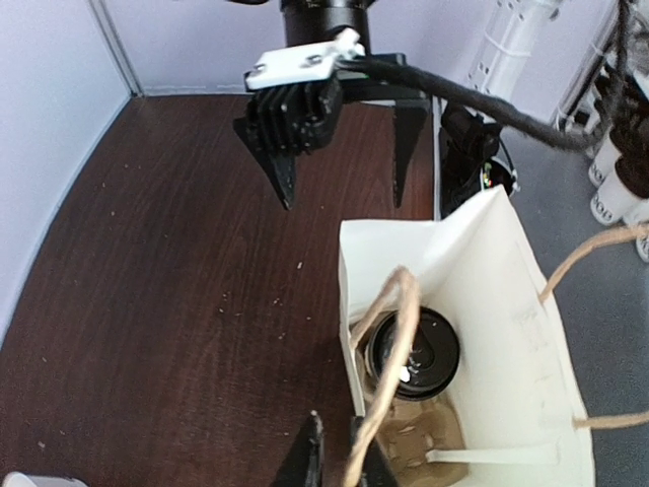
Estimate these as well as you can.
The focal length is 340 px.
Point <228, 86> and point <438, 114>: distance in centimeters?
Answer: About 45.2 cm
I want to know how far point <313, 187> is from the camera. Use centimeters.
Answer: About 53.2 cm
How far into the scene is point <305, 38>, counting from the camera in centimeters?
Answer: About 17.9 cm
